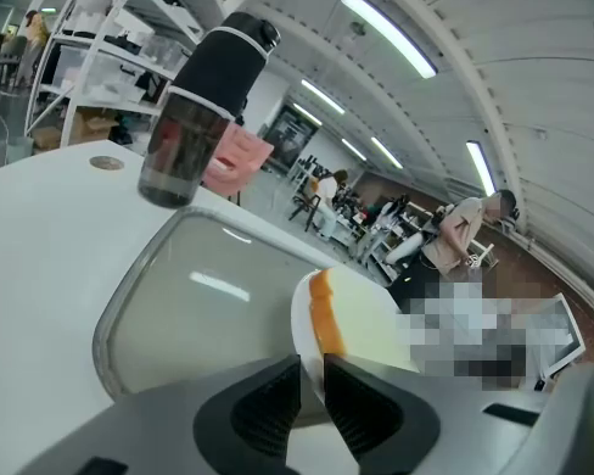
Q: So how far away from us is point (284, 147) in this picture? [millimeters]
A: I'd say 5770 mm.
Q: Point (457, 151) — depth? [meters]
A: Approximately 2.550 m.
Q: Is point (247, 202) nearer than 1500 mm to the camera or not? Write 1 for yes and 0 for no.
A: 0
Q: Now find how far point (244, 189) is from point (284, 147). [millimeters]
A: The distance is about 3416 mm.
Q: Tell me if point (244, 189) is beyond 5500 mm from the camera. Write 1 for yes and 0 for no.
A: 0
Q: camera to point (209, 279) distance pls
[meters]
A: Around 0.173 m.
